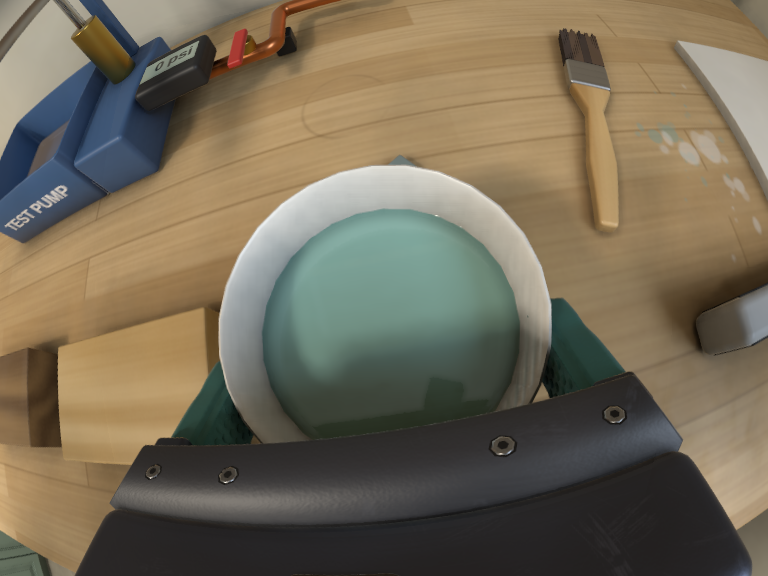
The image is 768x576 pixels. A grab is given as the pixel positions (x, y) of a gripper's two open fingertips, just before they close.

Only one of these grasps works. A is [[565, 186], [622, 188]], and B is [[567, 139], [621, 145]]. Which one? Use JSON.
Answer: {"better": "B", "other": "off_balance"}

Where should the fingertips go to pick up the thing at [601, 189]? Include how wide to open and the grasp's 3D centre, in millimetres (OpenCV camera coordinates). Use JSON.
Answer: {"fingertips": [[562, 106], [617, 118]], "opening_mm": 47, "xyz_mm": [159, -135, 230]}

